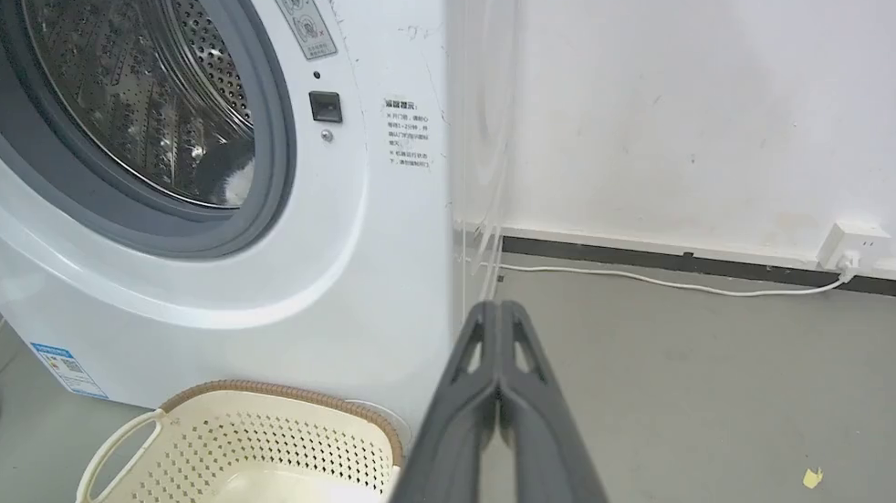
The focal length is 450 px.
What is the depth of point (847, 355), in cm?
79.7
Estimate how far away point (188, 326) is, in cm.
49.4
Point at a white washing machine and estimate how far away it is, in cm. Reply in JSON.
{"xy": [211, 131], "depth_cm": 58.2}
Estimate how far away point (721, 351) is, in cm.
80.2
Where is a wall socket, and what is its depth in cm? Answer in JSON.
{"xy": [856, 236], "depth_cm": 83.0}
